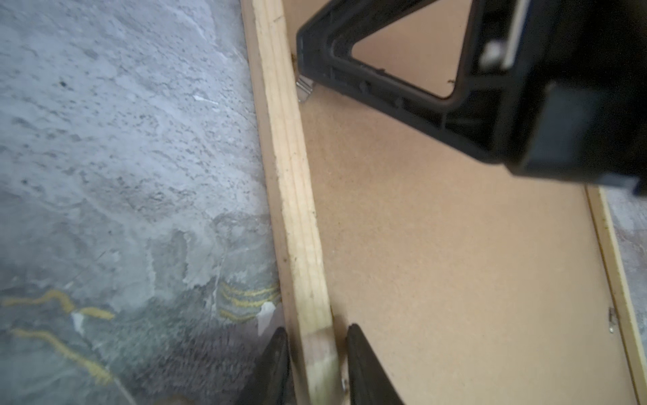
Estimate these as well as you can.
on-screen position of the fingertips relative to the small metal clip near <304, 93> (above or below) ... Below
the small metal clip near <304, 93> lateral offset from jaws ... Left by 0.2 in
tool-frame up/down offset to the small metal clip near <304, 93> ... Up by 3.3 in
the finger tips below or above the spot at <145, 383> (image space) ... Above
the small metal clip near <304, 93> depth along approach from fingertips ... 2.2 in
